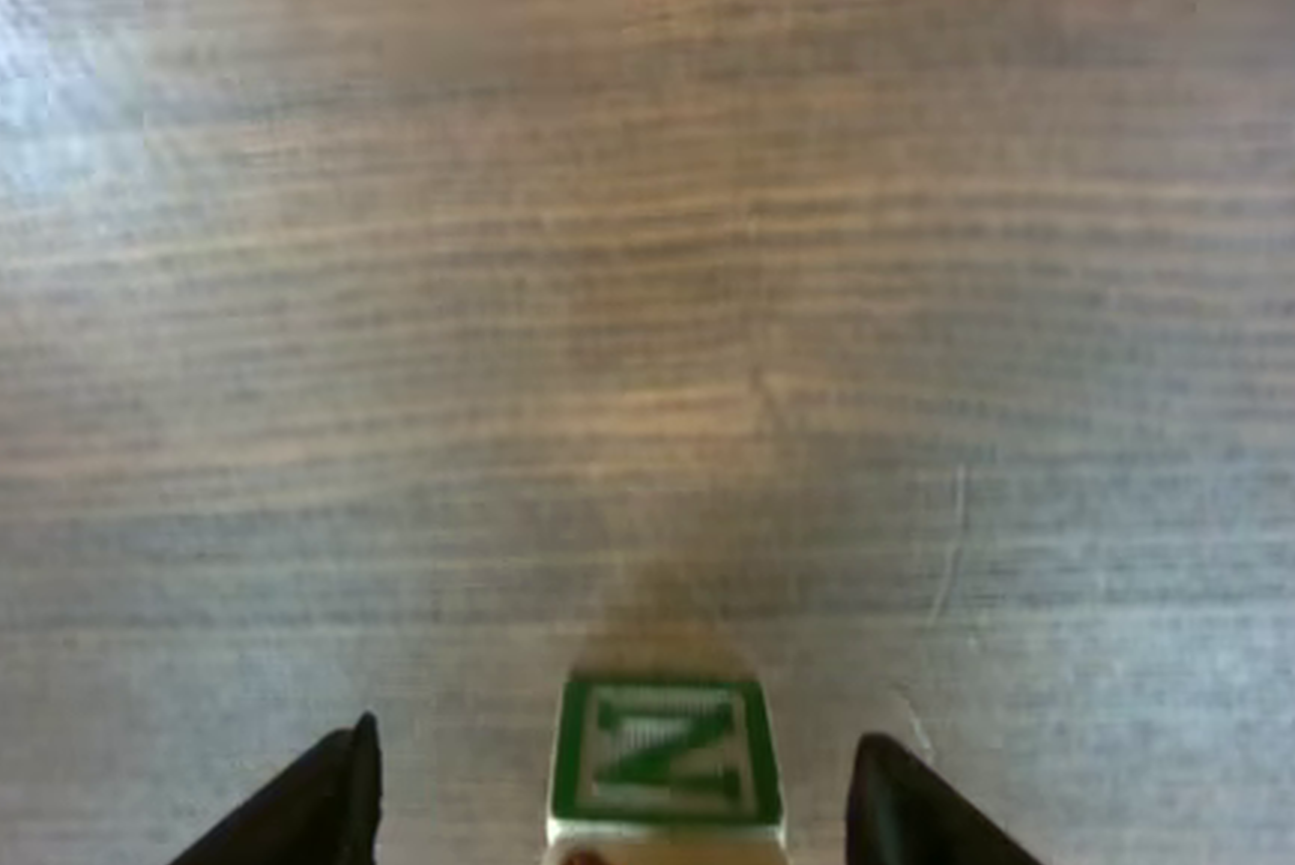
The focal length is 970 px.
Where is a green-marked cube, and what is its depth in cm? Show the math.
Position in the image: (665, 749)
Endpoints: (559, 748), (774, 754)
Size in the image = √((774 - 559)² + (754 - 748)²) = 215 px
Real size ≈ 2.8 cm
Depth = focal length · real size / size in the image = 970 · 2.8 / 215 = 12.6 cm
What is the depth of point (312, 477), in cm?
13.4
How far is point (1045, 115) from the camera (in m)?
0.112
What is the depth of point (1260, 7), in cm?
10.6
